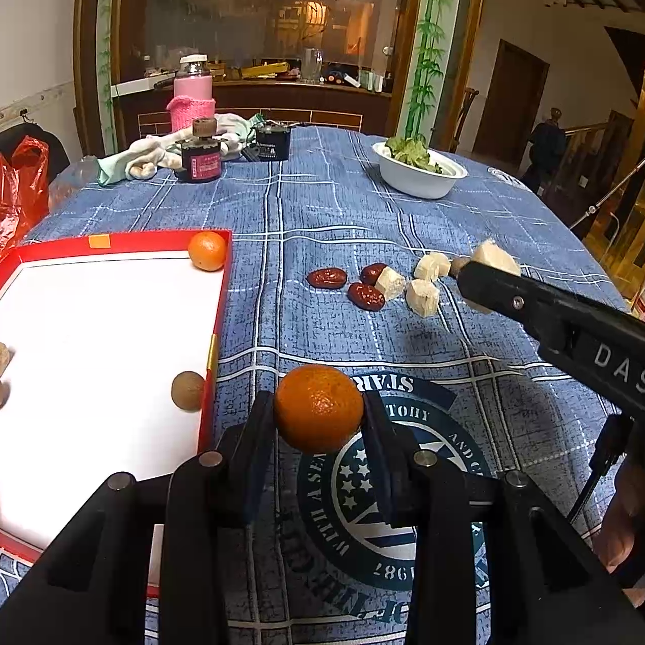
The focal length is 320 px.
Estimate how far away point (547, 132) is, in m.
2.017
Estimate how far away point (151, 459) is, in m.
0.139
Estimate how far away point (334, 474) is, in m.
0.151
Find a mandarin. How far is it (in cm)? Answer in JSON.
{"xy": [317, 407], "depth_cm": 10.0}
